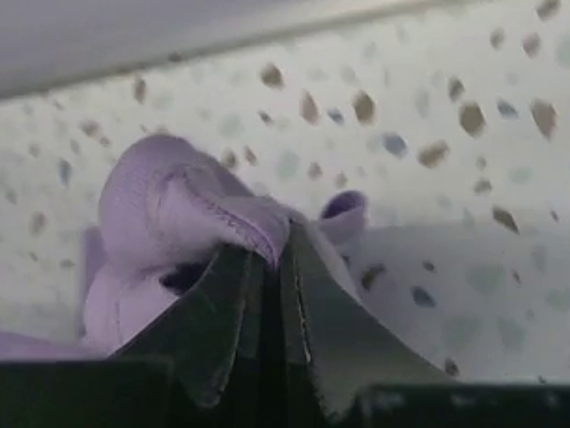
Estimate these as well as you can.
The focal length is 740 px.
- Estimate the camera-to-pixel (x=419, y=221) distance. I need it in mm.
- around 432 mm
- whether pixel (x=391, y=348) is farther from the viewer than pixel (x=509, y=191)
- no
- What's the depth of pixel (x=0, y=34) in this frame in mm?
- around 594 mm
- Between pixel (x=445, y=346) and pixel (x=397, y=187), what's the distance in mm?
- around 95 mm
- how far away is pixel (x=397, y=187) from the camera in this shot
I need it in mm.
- around 442 mm
